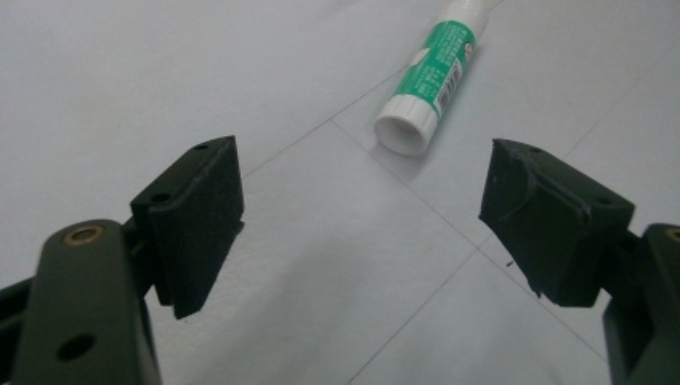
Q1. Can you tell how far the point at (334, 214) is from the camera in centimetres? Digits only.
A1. 15.1

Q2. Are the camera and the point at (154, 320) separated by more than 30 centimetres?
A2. No

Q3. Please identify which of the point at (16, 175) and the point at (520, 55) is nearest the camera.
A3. point at (16, 175)

